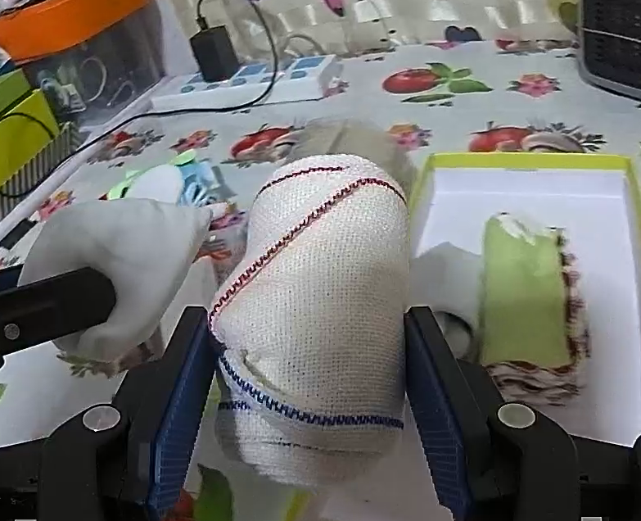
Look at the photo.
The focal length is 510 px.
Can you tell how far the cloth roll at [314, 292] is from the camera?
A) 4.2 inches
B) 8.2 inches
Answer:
A
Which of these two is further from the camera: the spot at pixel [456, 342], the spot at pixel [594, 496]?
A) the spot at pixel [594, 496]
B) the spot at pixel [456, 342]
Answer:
B
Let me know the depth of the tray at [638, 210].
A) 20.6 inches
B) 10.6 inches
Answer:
B
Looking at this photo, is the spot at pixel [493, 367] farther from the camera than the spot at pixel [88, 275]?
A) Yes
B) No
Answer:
A
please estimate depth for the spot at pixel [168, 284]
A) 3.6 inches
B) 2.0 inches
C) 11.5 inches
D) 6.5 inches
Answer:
D
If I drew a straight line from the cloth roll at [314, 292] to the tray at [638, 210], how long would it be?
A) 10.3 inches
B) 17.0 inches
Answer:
A
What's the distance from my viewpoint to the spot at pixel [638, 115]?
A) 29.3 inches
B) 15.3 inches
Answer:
B
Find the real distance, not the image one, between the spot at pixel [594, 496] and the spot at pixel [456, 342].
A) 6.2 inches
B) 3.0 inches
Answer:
A
